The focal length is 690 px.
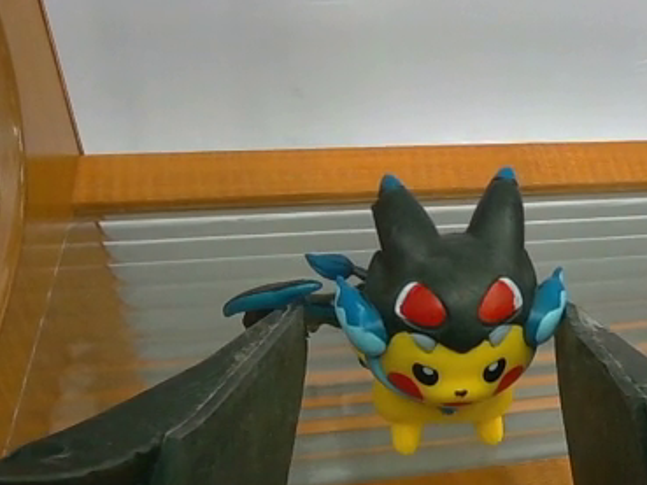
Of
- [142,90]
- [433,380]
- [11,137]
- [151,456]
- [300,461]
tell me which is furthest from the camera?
[142,90]

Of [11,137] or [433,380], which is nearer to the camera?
[433,380]

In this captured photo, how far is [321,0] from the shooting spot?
446 millimetres

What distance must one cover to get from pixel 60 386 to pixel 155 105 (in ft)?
1.11

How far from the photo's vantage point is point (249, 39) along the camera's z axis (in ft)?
1.51

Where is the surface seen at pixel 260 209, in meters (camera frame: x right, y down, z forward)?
(-0.020, -0.011, 0.231)

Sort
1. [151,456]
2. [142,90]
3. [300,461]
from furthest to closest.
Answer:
[142,90], [300,461], [151,456]

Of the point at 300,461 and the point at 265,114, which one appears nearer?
the point at 300,461

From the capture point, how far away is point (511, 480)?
15.0cm

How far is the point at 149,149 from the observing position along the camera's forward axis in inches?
19.92

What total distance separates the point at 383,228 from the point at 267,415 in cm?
4.3

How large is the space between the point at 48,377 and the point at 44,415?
12 millimetres

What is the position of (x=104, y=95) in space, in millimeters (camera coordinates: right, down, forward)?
(-144, -98, 478)

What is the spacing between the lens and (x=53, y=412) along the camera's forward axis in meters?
0.17

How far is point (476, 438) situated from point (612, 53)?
1.370ft

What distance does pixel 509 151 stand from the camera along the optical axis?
0.794 feet

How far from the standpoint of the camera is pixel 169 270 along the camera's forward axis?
0.21 meters

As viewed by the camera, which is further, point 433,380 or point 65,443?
point 433,380

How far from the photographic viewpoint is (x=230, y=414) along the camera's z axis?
0.326ft

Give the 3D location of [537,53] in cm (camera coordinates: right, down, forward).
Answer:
(15.6, -13.9, 48.2)

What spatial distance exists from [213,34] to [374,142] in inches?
5.48

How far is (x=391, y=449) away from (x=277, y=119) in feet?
1.21

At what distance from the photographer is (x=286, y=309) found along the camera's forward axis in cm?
14.5
